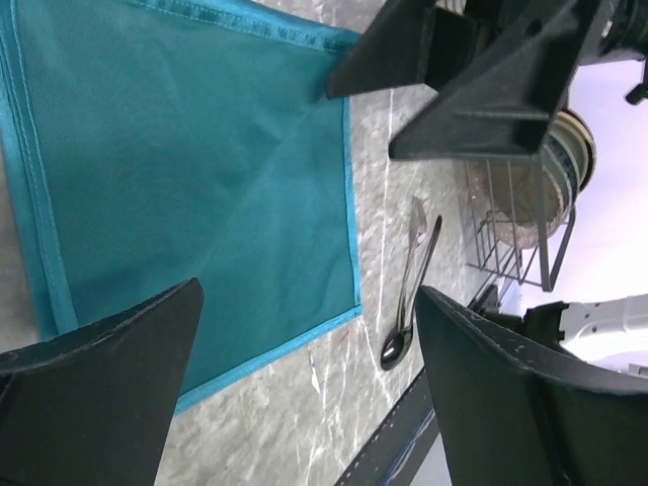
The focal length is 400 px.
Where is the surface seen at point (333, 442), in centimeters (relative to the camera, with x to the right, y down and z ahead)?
(1.0, 18.1, 36.1)

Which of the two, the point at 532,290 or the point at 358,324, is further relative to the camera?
the point at 532,290

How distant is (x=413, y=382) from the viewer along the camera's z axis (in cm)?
48.5

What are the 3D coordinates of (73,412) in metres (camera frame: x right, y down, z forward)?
(-0.048, 0.032, 0.075)

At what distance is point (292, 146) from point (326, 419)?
237mm

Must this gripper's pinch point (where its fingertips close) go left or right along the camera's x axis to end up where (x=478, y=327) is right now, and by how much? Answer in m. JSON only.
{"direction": "right", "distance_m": 0.045}

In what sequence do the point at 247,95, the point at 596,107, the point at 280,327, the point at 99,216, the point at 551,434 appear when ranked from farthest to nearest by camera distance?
the point at 596,107, the point at 280,327, the point at 247,95, the point at 99,216, the point at 551,434

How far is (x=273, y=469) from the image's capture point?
0.303 meters

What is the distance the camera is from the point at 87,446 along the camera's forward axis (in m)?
0.080

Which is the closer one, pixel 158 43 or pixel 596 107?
pixel 158 43

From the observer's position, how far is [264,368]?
28.8cm

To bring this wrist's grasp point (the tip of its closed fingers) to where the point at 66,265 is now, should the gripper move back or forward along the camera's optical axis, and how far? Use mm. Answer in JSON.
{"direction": "forward", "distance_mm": 31}

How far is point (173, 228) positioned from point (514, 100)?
7.62 inches

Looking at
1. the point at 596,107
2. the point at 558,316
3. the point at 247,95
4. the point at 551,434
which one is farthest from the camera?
the point at 596,107

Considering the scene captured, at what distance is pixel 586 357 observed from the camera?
1.649 ft

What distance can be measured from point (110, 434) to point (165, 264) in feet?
0.464

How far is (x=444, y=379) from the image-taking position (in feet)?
0.369

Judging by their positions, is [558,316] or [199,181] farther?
[558,316]

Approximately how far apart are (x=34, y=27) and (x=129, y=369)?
0.161 metres

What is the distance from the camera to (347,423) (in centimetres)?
37.7

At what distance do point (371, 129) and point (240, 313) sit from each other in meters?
0.216

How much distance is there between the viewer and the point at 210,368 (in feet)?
0.809

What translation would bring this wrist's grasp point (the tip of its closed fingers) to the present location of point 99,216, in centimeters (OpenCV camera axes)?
(-10.3, -3.2, 4.3)

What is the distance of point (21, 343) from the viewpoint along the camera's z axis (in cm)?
17.3

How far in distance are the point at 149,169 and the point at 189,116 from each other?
4.1cm

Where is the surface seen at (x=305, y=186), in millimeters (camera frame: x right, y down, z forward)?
(-13, -45, 307)

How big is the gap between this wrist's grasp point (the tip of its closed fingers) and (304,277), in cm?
16.3
